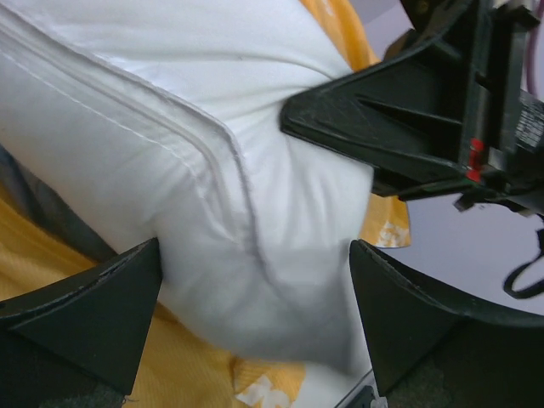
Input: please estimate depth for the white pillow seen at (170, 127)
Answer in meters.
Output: The white pillow seen at (170, 127) has a depth from the camera of 0.120 metres.
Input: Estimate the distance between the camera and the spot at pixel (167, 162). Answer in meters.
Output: The spot at pixel (167, 162) sits 0.121 metres from the camera.
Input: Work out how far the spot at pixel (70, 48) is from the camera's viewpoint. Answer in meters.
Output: Seen from the camera, the spot at pixel (70, 48) lies at a depth of 0.112 metres.
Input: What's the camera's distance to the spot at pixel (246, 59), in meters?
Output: The photo places the spot at pixel (246, 59) at a depth of 0.132 metres.
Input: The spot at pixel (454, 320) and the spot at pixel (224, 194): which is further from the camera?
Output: Of the pair the spot at pixel (454, 320) and the spot at pixel (224, 194), the one farther out is the spot at pixel (224, 194).
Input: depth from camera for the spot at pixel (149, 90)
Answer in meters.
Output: The estimated depth of the spot at pixel (149, 90) from the camera is 0.118 metres.
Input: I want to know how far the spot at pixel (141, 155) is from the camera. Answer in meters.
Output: Measured from the camera, the spot at pixel (141, 155) is 0.122 metres away.
